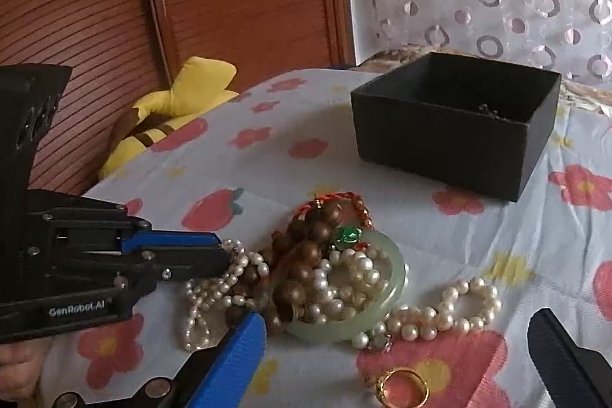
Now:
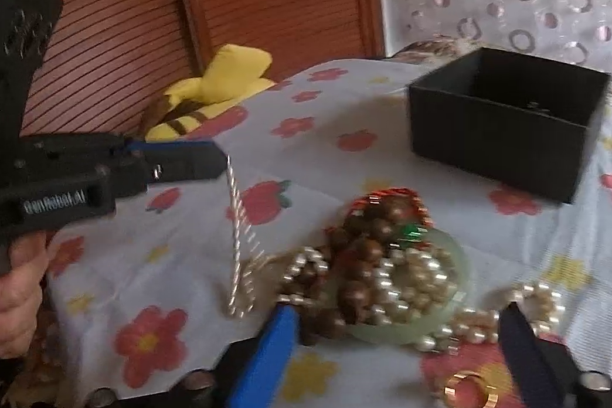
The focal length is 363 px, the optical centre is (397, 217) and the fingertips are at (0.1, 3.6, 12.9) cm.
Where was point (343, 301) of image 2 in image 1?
[279, 299]
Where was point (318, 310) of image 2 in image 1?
[259, 310]
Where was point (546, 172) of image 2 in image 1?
[490, 171]
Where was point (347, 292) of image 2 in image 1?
[284, 291]
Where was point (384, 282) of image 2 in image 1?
[323, 283]
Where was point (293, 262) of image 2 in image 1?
[238, 264]
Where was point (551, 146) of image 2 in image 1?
[494, 145]
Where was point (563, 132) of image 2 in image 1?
[505, 131]
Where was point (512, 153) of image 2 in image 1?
[455, 155]
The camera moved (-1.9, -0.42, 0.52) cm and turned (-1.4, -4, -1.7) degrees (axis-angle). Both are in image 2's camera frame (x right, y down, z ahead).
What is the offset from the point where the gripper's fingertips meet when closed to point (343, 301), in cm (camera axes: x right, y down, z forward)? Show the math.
In image 1: (279, 299)
Lens distortion: too large to triangulate
Estimated depth ≈ 14.8 cm
Right of the camera = (x - centre x) · depth / focal length = (343 - 397) · 14.8 / 363 = -2.2 cm
Down from the camera = (y - centre y) · depth / focal length = (301 - 217) · 14.8 / 363 = 3.4 cm
Offset = (right, down, depth) - fingertips = (-2.2, 3.4, 14.8) - (0.1, 3.6, 12.9) = (-2.3, -0.2, 1.9) cm
Between the fingers? no
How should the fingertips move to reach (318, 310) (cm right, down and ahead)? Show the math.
In image 1: (259, 310)
Lens distortion: too large to triangulate
Estimated depth ≈ 15.5 cm
Right of the camera ≈ -3.5 cm
Down from the camera ≈ 4.2 cm
Offset = (right, down, depth) - fingertips = (-3.5, 4.2, 15.5) - (0.1, 3.6, 12.9) = (-3.6, 0.6, 2.6) cm
Between the fingers? no
